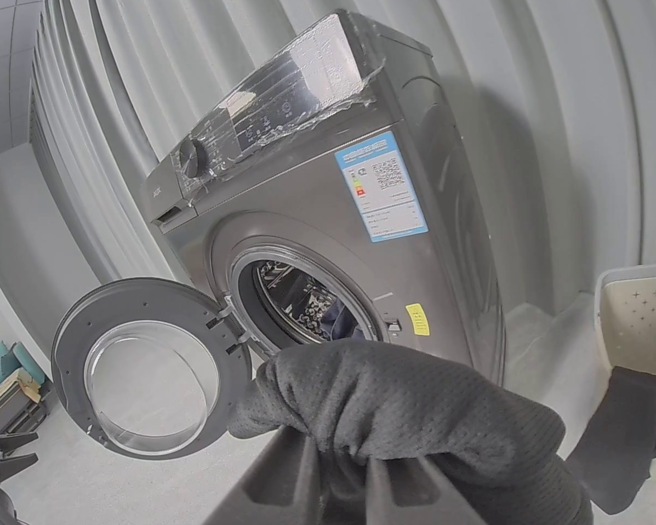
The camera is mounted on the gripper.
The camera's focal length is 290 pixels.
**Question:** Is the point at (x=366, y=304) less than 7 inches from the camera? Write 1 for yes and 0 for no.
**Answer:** 0

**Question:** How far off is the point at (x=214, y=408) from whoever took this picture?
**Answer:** approx. 24.1 inches

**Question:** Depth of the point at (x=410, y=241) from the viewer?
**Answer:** approx. 11.9 inches

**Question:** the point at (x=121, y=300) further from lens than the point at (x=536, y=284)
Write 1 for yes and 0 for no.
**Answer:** 0

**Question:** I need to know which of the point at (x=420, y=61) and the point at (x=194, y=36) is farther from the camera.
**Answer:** the point at (x=194, y=36)

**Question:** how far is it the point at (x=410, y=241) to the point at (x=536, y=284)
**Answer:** approx. 29.3 inches

